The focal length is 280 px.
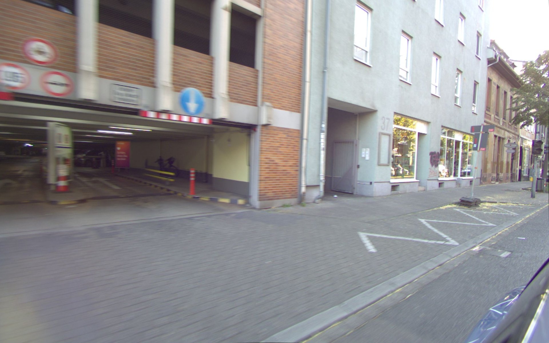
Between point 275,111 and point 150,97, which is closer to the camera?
point 150,97

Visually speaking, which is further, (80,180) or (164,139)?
(164,139)

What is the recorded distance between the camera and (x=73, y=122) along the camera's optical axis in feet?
30.2

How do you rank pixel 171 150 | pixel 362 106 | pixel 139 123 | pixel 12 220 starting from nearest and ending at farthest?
pixel 12 220 → pixel 139 123 → pixel 362 106 → pixel 171 150

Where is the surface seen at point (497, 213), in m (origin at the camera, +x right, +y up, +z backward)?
(7.36, -1.42, -9.21)

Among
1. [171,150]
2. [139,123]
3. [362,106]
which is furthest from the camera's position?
[171,150]

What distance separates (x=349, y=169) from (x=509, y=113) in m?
22.2

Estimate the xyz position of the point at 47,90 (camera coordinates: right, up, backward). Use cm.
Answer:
(-360, 121, -459)

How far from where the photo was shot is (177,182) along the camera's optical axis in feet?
39.2

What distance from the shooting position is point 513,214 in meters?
9.09

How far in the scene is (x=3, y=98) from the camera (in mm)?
4237

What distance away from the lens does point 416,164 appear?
1331 centimetres

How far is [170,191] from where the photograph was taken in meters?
9.67

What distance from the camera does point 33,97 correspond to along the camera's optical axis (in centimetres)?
474

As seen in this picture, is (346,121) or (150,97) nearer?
(150,97)

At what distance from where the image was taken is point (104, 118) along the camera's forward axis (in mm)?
8591

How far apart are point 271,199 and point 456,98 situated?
46.7 ft

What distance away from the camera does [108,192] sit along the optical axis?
9138 millimetres

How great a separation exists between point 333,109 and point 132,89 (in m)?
8.79

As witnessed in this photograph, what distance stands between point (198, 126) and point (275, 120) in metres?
4.04

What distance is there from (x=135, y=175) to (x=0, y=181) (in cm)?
510

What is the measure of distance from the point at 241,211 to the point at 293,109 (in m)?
3.14

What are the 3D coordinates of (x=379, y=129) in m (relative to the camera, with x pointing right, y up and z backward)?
(4.13, 1.41, -10.77)
